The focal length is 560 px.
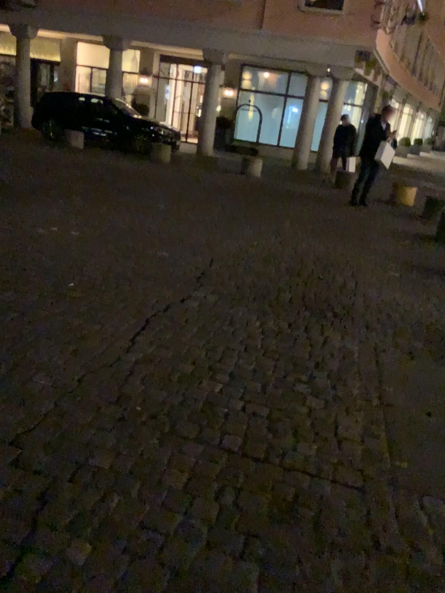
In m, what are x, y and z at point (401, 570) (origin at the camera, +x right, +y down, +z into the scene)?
(0.53, 0.81, 1.65)

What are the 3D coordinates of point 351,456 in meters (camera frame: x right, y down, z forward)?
(0.51, 0.63, 2.18)

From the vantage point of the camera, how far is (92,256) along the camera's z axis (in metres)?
4.28

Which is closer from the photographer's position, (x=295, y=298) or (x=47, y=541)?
(x=47, y=541)

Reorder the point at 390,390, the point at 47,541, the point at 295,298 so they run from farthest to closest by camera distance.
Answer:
1. the point at 295,298
2. the point at 390,390
3. the point at 47,541

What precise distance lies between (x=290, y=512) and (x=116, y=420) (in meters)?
0.76

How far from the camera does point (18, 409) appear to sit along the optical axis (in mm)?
2141

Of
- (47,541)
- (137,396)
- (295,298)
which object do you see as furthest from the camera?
(295,298)

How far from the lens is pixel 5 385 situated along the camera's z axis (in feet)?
7.50

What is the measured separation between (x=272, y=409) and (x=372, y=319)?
1.67 meters

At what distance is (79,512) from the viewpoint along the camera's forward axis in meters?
1.67

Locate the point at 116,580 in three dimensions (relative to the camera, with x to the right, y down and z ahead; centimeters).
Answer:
(-28, 74, 146)

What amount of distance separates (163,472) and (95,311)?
4.92ft

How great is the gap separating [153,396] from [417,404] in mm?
1297

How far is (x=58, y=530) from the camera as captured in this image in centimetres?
158

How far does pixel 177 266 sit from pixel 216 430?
2.29m

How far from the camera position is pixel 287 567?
5.20 feet

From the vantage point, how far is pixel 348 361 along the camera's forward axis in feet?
10.1

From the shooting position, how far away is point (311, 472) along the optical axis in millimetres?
2047

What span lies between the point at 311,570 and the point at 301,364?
56.2 inches

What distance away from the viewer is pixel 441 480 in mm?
2124
